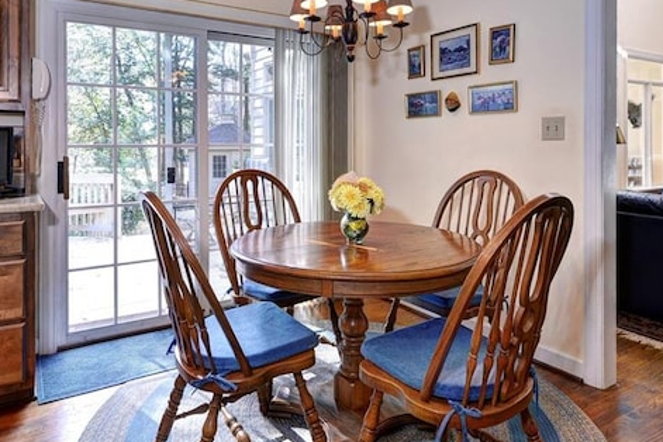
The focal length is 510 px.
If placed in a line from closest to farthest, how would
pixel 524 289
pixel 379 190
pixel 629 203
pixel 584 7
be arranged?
pixel 524 289, pixel 379 190, pixel 584 7, pixel 629 203

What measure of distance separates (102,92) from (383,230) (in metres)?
1.91

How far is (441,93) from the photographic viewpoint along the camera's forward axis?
11.3 ft

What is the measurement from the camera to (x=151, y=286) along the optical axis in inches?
131

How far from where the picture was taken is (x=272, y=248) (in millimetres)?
2051

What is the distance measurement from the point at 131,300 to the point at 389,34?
2639 millimetres

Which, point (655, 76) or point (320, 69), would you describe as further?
point (655, 76)

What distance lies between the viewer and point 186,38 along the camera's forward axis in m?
3.32

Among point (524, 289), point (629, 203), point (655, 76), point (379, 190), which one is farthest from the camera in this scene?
point (655, 76)

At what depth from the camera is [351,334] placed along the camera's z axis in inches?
84.3

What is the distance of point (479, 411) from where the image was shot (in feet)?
4.64

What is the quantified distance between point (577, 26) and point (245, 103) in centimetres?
213

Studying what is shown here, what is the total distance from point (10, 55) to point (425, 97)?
250 centimetres

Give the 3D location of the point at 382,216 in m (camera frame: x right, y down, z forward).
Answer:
(0.40, -0.04, 4.08)

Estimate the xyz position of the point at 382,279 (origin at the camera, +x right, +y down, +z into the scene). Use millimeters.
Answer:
(162, 187, 1660)

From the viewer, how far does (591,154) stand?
2.58m

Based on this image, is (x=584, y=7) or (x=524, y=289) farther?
(x=584, y=7)

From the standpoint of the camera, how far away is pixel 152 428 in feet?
7.02

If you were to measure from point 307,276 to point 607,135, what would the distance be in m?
1.78

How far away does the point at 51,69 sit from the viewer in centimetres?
284

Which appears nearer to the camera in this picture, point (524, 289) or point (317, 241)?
point (524, 289)

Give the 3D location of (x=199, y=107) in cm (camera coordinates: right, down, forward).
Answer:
(-89, -76, 339)

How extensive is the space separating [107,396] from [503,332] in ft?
6.33
